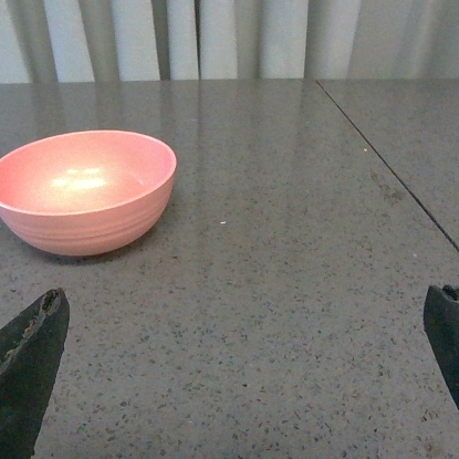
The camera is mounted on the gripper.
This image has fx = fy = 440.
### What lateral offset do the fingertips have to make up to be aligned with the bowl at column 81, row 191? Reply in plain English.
The horizontal offset in the image from the tool tip to the bowl at column 81, row 191 is 10.8 cm to the left.

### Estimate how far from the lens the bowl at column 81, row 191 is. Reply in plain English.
The bowl at column 81, row 191 lies at roughly 37.5 cm from the camera.

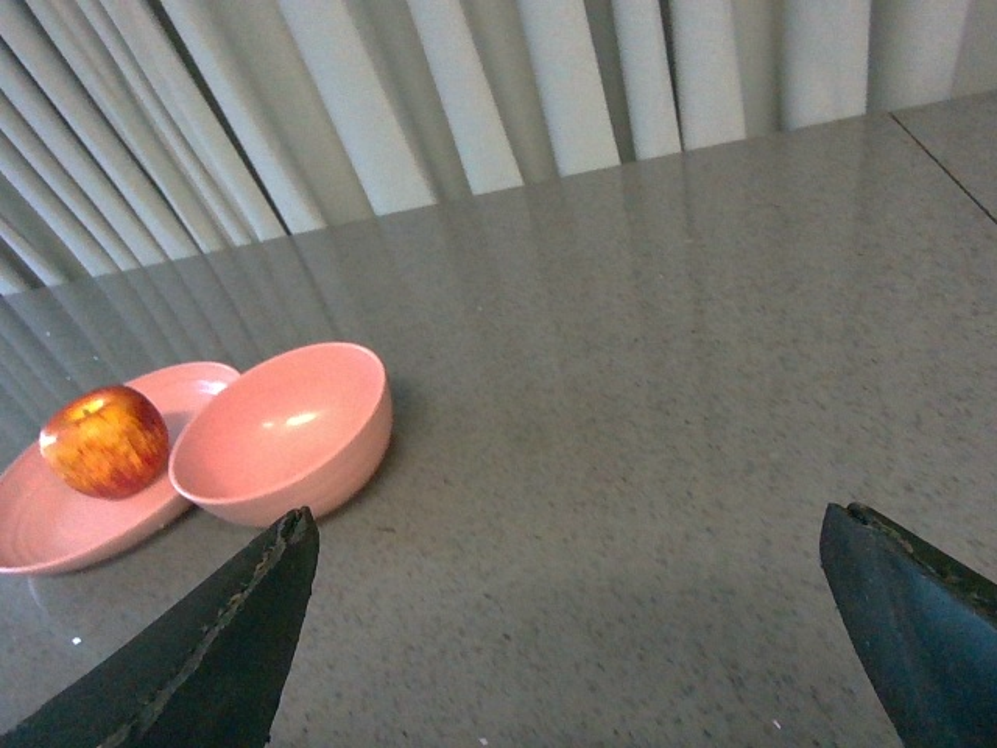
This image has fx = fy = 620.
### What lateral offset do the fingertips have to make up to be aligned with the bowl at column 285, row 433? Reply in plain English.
The horizontal offset in the image from the tool tip to the bowl at column 285, row 433 is 15.3 cm to the left.

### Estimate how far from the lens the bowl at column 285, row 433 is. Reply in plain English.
The bowl at column 285, row 433 lies at roughly 41.9 cm from the camera.

